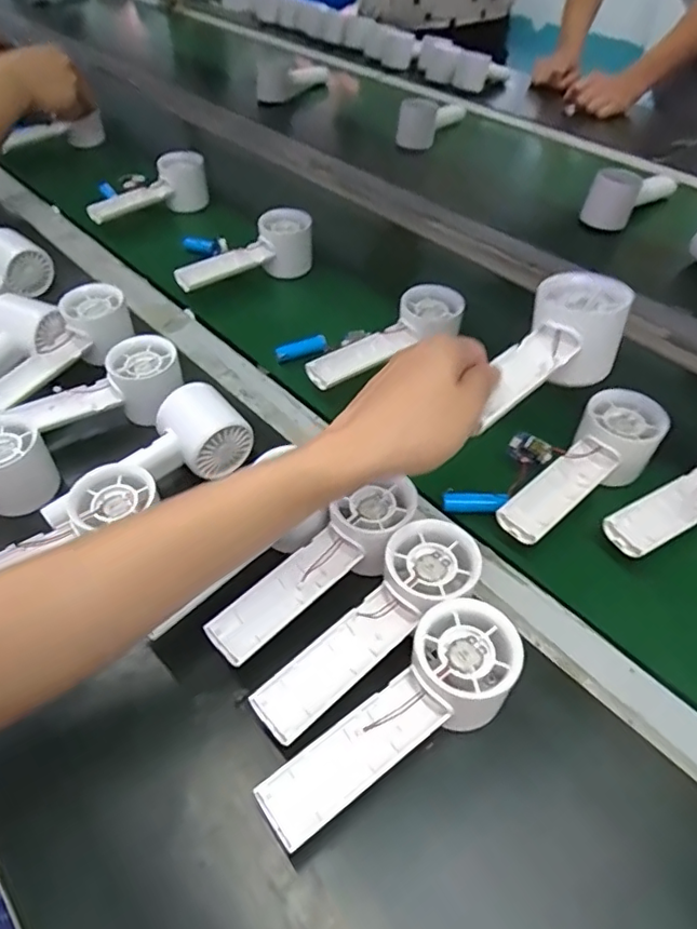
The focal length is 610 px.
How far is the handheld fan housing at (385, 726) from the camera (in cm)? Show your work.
Edges: (507, 618), (284, 849)
Actual span ≈ 17.8 cm
Span in pixels = √((507 - 284)² + (849 - 618)²) = 321 px
Distance = focal length · actual span / span in pixels = 610 · 17.8 / 321 = 33.8 cm
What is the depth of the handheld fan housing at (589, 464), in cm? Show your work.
Edges: (649, 396), (525, 544)
Actual span ≈ 14.4 cm
Span in pixels = √((649 - 525)² + (544 - 396)²) = 193 px
Distance = focal length · actual span / span in pixels = 610 · 14.4 / 193 = 45.5 cm
